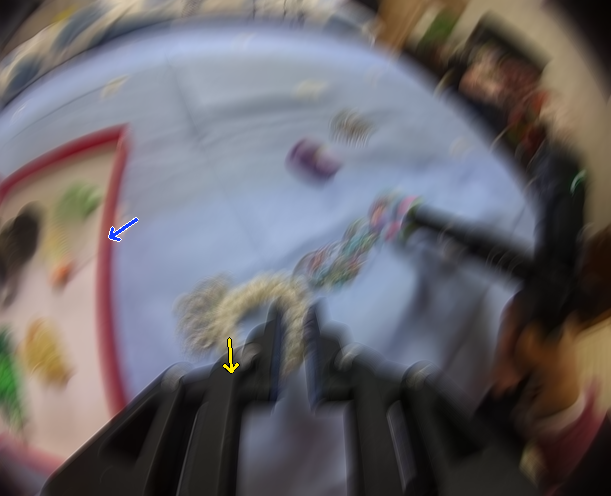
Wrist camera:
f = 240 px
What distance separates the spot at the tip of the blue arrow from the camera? approximately 130 millimetres
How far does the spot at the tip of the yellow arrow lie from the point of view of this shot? approximately 69 millimetres
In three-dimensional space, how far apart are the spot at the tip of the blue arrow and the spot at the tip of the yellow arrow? approximately 136 millimetres
